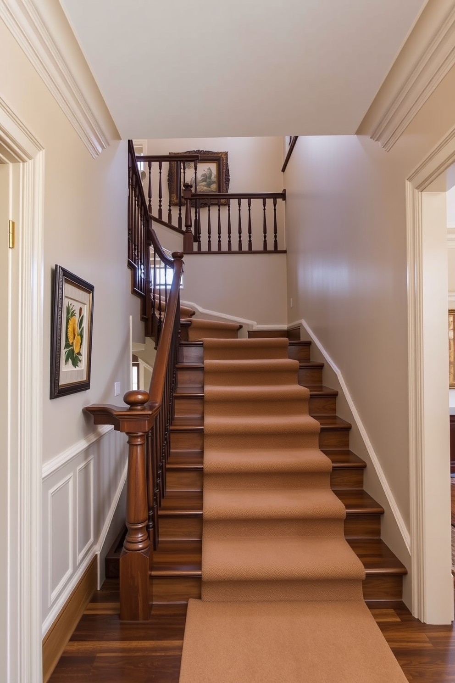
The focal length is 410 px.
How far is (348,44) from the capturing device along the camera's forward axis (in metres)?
1.71

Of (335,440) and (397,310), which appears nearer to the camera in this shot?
(397,310)

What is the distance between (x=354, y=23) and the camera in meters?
1.60

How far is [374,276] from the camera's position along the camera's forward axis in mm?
2469

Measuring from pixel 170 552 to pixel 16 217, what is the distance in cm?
186

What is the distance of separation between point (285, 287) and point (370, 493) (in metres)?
3.16

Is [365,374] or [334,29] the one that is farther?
[365,374]

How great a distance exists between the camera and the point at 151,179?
5.84 meters

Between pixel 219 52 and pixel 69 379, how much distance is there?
1594 mm

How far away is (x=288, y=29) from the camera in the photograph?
5.32ft

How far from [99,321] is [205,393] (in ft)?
3.34

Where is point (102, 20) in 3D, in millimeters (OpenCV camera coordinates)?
(-481, -1230, 1562)

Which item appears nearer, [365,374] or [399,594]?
[399,594]

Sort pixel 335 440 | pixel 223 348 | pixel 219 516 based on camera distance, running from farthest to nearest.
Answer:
pixel 223 348, pixel 335 440, pixel 219 516

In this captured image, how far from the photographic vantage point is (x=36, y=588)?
4.90ft

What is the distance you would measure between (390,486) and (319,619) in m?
0.78

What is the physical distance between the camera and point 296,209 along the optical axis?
467cm

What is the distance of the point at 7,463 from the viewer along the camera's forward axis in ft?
4.72

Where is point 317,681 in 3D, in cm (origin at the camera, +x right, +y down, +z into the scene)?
(34, 130, 155)

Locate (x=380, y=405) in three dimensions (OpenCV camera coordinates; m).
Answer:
(0.90, 0.38, 2.40)

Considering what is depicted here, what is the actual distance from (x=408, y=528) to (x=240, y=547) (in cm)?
87

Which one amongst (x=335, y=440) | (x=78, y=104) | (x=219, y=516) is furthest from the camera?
(x=335, y=440)

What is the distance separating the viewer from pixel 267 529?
230 cm
